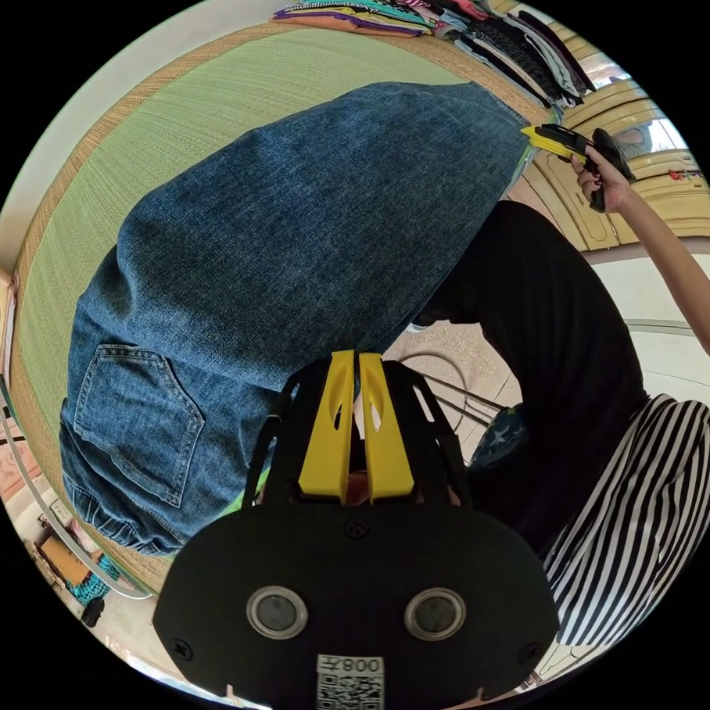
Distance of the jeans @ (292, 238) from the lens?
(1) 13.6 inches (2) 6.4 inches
(2) 6.4 inches
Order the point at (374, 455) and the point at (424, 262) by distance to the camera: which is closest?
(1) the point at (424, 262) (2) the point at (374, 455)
(2) the point at (374, 455)
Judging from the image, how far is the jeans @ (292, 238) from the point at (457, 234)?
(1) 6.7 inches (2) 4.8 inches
(1) 6.7 inches
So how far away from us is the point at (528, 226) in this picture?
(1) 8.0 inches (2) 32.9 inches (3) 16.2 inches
(1) 8.0 inches
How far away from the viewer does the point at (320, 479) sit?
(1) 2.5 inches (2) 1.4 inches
(1) 2.5 inches
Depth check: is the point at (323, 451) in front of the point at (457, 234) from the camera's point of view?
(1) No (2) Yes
(2) Yes
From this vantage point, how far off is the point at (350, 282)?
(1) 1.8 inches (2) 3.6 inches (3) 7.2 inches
(3) 7.2 inches
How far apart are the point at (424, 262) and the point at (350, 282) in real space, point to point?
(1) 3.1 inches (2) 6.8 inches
(1) 3.1 inches
